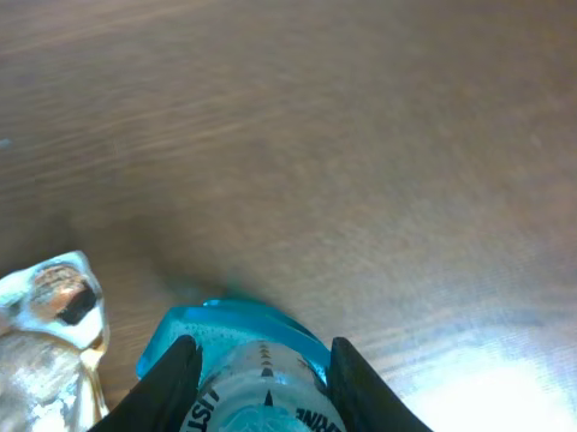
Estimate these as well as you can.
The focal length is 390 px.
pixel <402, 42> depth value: 28 centimeters
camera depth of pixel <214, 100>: 26 centimeters
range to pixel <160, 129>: 26 centimeters
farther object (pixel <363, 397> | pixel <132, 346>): pixel <132, 346>
